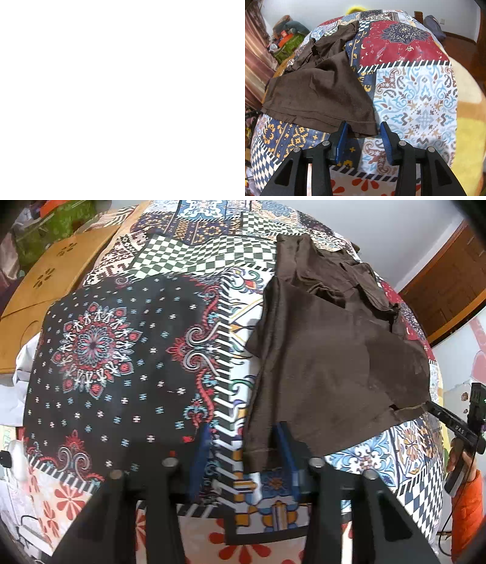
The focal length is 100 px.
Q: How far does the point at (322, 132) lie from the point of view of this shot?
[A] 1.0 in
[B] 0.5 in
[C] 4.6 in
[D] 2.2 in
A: C
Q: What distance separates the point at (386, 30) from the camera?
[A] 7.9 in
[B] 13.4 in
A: A
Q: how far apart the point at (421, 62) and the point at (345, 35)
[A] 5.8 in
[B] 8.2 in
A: B
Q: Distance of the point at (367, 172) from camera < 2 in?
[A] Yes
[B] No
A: B
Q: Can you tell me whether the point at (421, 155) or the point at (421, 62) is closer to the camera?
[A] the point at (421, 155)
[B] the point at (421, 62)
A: A
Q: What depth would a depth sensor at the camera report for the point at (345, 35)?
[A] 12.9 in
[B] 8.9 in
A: B
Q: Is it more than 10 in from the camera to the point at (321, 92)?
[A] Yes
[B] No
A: B
